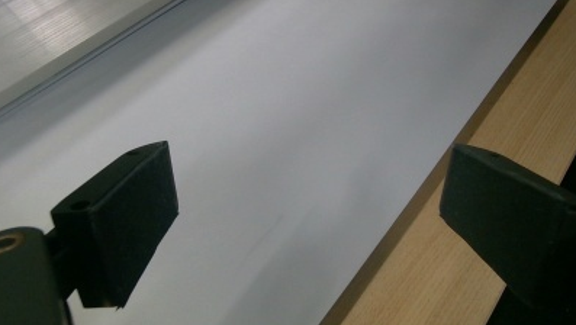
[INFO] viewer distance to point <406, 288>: 15.3 cm
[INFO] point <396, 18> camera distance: 24.3 cm
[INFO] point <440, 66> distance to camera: 21.1 cm
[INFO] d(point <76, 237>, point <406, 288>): 14.3 cm
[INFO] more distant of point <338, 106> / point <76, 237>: point <338, 106>
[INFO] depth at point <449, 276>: 15.4 cm
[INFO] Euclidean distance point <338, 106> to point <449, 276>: 11.3 cm
